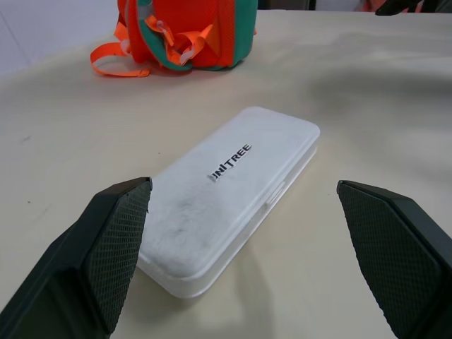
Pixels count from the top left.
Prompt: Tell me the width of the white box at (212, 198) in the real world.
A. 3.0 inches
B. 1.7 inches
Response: A.

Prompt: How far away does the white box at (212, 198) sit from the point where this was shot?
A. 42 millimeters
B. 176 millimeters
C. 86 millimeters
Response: B.

